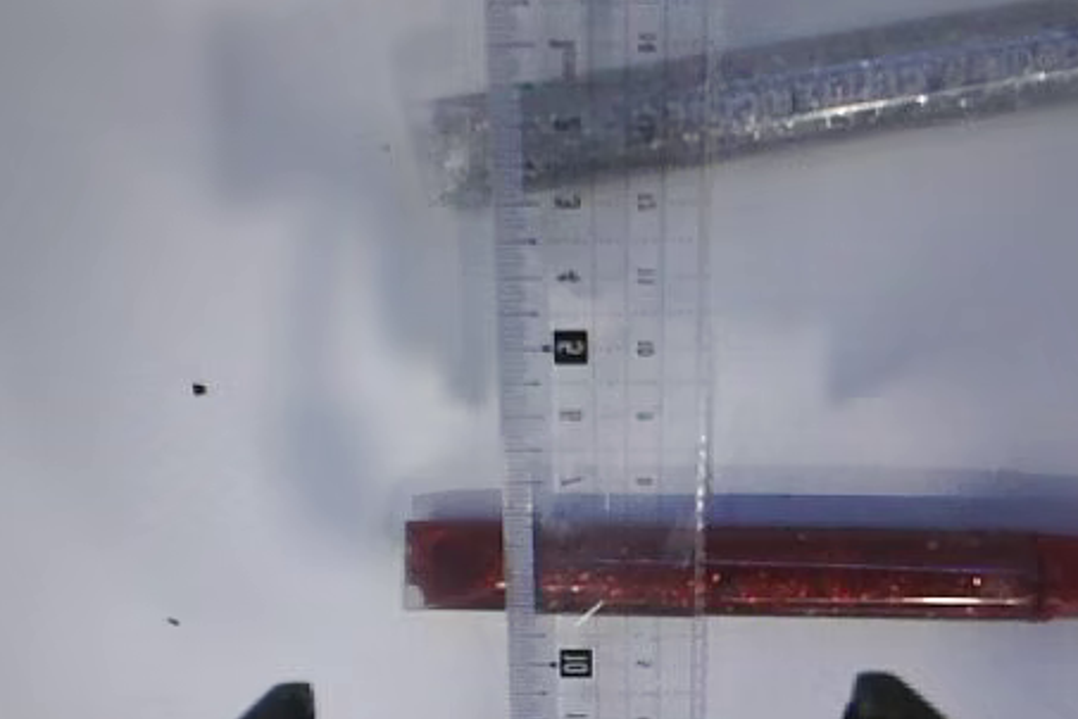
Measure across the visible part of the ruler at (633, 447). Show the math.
Actual size ≈ 3.1 cm
Edges: (505, 447), (707, 447)
Apparent size = 707 - 505 = 202 px
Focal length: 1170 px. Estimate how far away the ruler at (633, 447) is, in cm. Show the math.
Depth = focal length · actual size / apparent size = 1170 · 3.1 / 202 = 18.0 cm
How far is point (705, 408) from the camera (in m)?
0.182
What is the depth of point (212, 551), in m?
0.194
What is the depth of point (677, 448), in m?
0.177
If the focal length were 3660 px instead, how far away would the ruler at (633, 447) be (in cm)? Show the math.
Depth = focal length · actual size / apparent size = 3660 · 3.1 / 202 = 56.2 cm
